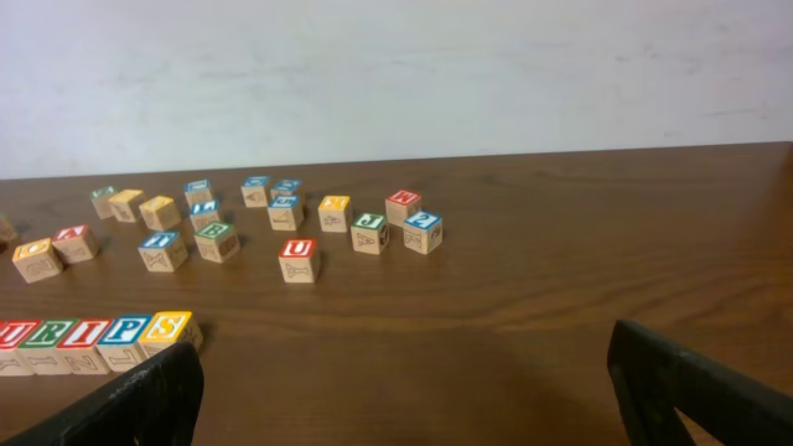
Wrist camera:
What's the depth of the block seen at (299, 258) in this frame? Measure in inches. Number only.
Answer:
14.6
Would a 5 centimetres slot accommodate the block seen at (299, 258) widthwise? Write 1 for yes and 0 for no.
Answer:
1
